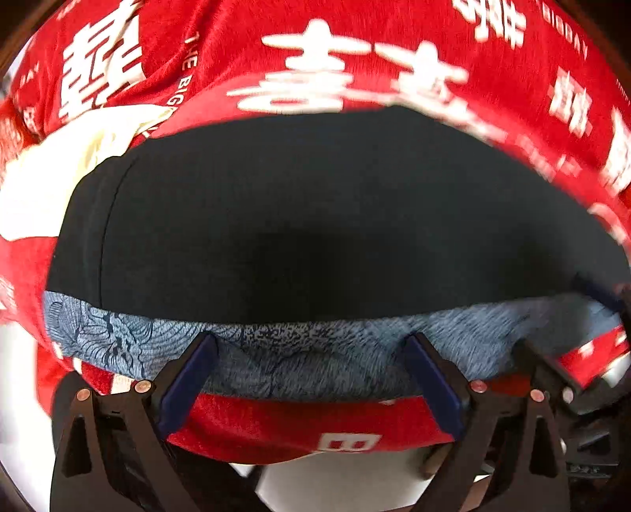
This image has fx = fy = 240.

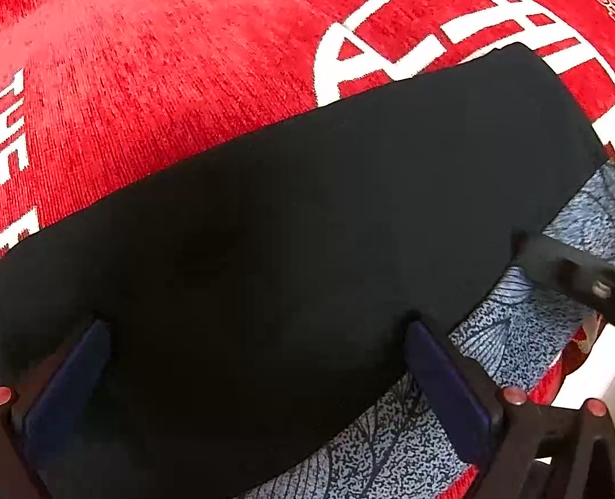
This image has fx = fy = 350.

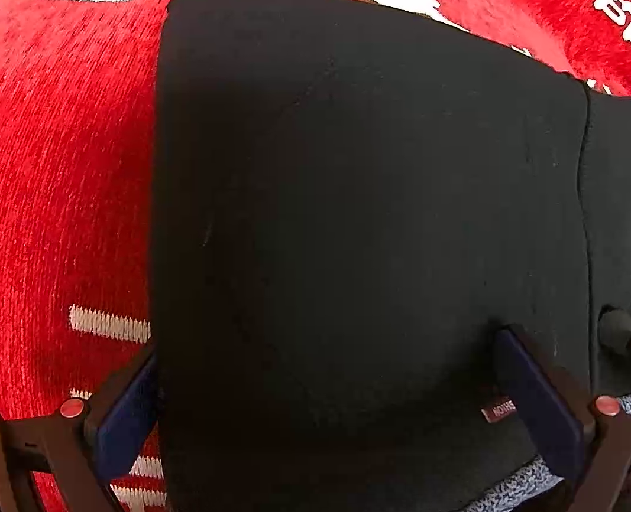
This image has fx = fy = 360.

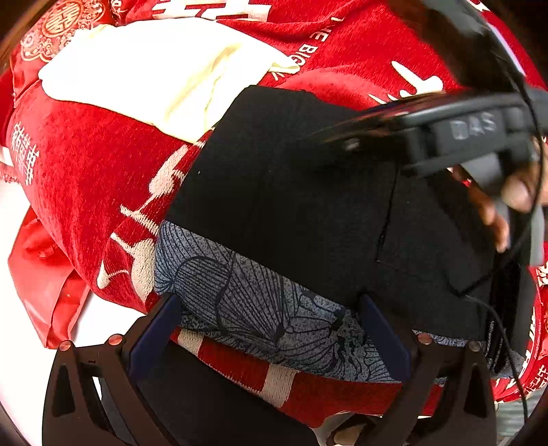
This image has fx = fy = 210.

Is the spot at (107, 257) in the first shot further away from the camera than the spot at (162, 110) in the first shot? no
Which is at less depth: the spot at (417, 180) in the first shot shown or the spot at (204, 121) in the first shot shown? the spot at (417, 180) in the first shot shown
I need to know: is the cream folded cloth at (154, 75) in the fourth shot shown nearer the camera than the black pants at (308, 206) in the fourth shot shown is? no
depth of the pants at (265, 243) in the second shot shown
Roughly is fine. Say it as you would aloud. eleven centimetres
